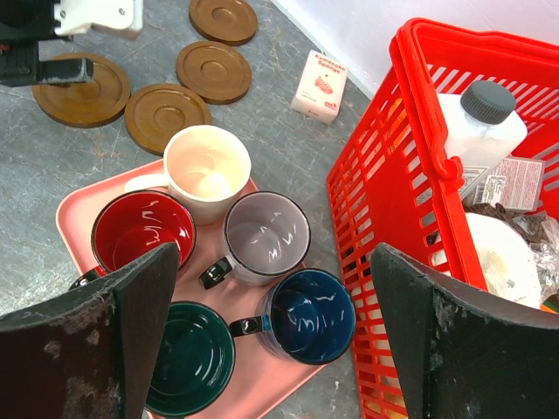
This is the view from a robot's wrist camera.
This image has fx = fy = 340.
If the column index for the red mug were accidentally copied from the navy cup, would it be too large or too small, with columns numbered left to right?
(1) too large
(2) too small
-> (1)
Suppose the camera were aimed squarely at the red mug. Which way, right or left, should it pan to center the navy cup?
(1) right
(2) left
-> (1)
